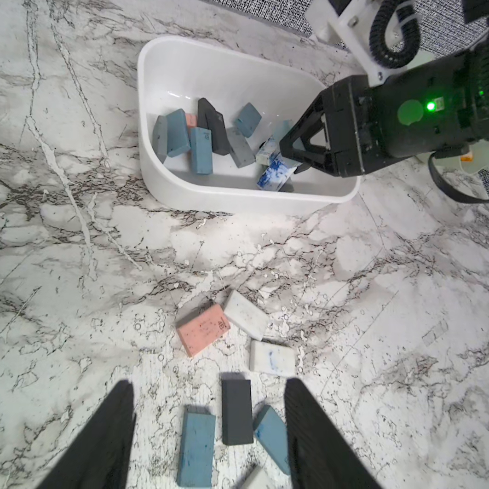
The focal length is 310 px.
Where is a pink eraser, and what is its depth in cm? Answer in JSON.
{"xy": [205, 329], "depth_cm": 26.6}
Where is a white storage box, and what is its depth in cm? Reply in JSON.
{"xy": [186, 70], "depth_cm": 32.8}
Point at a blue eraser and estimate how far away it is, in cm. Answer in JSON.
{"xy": [199, 424], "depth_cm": 23.8}
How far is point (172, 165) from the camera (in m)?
0.317
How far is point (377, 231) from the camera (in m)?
0.408
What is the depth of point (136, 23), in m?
0.373
